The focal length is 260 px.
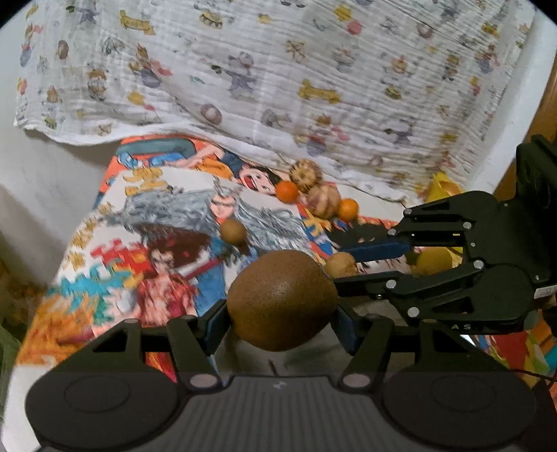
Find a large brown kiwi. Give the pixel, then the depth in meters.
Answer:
(281,297), 0.125 meters

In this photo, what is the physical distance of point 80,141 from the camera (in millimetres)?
338

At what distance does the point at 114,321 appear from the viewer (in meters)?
0.154

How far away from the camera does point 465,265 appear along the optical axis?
138mm

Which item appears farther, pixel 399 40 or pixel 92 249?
pixel 399 40

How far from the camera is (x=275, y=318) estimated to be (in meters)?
0.124

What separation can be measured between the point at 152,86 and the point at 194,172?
0.173 m

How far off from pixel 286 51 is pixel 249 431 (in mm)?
410

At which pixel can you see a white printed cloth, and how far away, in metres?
(278, 69), 0.337 metres

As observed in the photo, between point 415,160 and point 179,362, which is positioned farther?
point 415,160

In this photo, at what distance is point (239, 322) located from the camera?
0.429 feet

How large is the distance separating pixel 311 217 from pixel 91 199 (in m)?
0.462

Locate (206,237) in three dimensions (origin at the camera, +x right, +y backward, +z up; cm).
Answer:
(-7.4, -26.1, -1.2)

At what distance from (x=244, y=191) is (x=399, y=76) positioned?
1.092 feet

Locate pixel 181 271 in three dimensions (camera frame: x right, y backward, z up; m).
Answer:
(-0.085, -0.216, -0.039)

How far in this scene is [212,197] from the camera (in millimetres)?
312

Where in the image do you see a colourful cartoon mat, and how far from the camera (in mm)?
(144, 223), 241 mm

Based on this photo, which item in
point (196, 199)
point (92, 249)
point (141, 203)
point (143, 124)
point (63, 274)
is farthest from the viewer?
point (143, 124)

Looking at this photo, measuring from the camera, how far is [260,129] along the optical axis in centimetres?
39.9

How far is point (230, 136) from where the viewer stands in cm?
40.1
